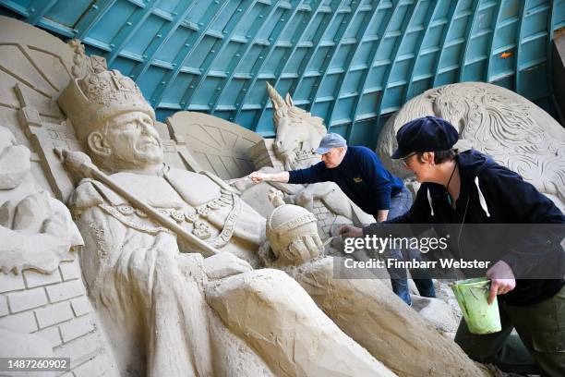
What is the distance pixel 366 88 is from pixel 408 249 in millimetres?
4877

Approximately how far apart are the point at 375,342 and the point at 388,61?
572cm

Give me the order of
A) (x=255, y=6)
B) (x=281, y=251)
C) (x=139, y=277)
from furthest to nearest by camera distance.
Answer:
1. (x=255, y=6)
2. (x=281, y=251)
3. (x=139, y=277)

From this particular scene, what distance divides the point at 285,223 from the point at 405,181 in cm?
395

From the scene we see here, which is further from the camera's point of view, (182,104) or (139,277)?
(182,104)

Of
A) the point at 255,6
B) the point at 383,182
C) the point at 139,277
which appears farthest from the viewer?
the point at 255,6

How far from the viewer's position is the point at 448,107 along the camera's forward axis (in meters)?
6.73

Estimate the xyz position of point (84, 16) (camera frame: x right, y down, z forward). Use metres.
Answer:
(-2.08, -1.81, 4.24)

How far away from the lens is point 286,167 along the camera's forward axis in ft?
16.8

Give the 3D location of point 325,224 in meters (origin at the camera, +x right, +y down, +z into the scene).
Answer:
(0.43, 0.36, 4.08)

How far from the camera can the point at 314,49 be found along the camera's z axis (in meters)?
6.21

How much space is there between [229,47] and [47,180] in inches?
140

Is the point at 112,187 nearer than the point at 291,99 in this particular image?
Yes

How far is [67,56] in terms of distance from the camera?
3686 mm

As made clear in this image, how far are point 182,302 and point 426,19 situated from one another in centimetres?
631

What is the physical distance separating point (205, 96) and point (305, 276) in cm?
406

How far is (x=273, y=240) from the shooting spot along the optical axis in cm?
254

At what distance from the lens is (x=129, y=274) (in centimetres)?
204

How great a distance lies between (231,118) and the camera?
618 centimetres

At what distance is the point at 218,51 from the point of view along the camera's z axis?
544 centimetres

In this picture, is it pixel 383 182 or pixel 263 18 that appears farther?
pixel 263 18

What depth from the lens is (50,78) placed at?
11.4 feet

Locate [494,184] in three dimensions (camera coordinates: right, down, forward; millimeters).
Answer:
(886, -17, 1691)
